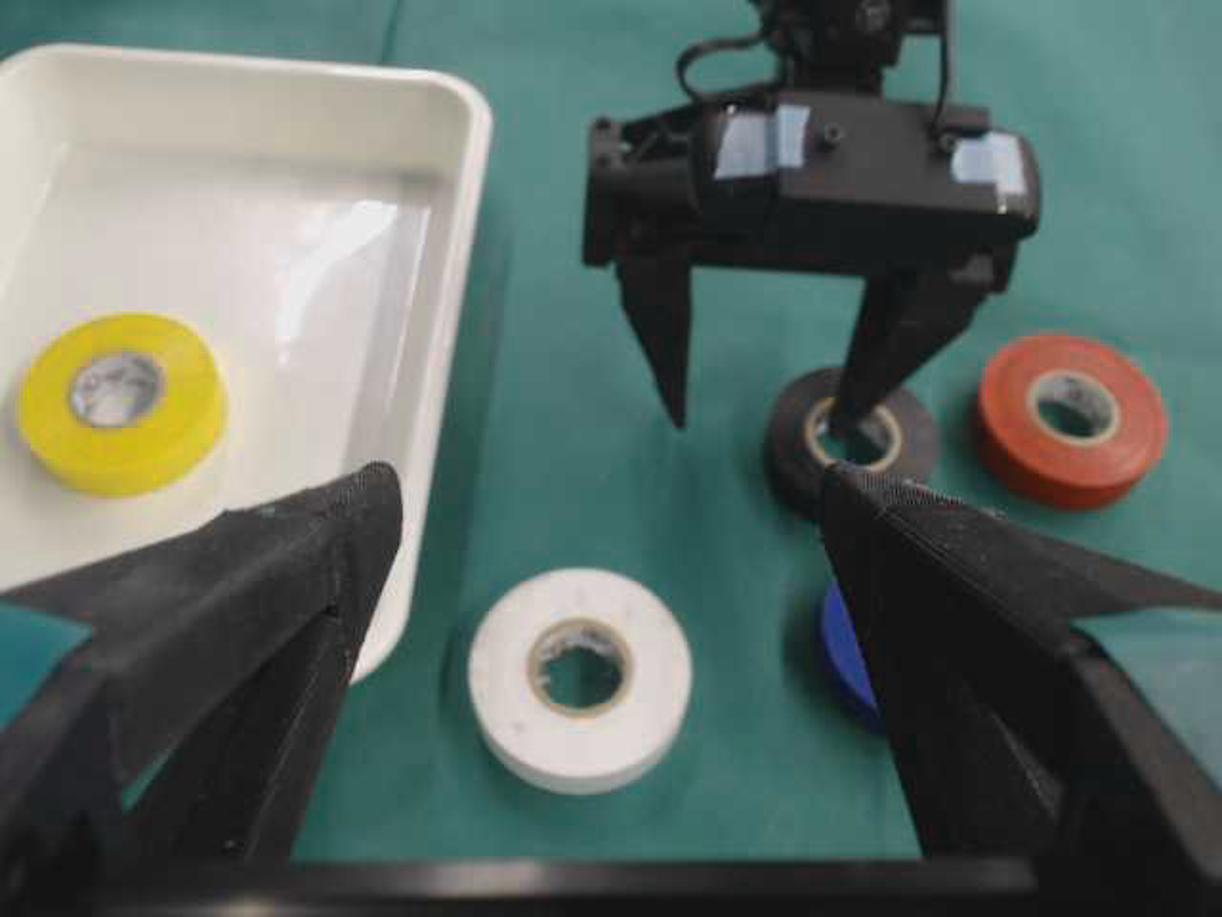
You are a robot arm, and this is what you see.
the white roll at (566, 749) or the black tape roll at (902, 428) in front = The white roll.
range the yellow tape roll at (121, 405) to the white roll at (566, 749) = 0.219m.
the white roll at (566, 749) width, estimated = 0.075m.
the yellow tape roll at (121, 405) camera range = 0.467m.
